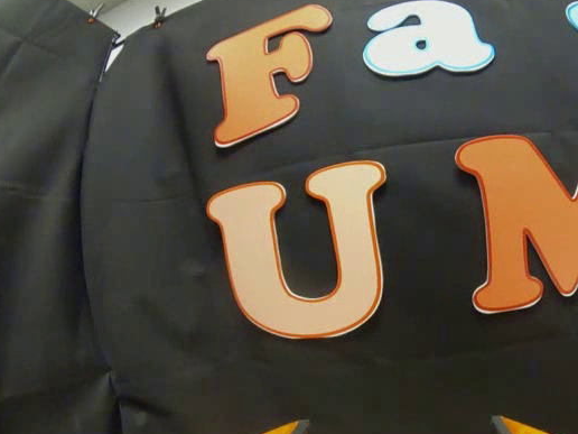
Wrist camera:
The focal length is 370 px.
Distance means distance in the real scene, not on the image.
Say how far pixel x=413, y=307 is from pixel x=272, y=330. Between pixel x=413, y=307 and pixel x=272, y=330, the distance is 25.1 centimetres.
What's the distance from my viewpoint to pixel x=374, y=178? The estimated depth of pixel x=374, y=178 from the camera is 55.3 centimetres.
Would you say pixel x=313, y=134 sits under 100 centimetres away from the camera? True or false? true
